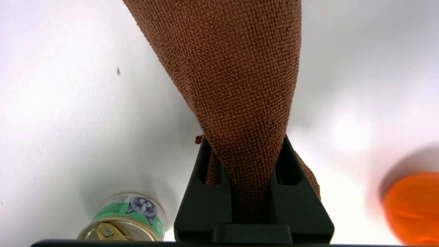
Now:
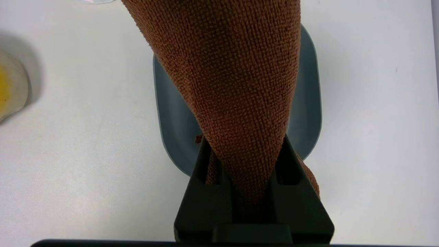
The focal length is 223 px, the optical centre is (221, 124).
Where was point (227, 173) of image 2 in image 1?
on the gripper
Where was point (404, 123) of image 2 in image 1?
out of view
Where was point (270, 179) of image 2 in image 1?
on the gripper
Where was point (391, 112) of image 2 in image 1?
out of view
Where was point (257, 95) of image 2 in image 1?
on the gripper
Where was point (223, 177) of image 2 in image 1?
on the gripper
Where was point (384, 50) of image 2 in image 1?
out of view
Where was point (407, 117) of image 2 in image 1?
out of view
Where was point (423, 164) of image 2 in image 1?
out of view
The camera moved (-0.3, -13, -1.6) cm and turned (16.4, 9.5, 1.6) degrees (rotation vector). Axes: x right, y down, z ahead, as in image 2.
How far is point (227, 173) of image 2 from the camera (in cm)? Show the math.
Same point in image 1: it moves with the camera, so can't triangulate
Estimated depth ≈ 7.9 cm
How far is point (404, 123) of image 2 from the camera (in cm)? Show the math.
Same point in image 1: out of view, so can't triangulate
Estimated depth ≈ 25.4 cm
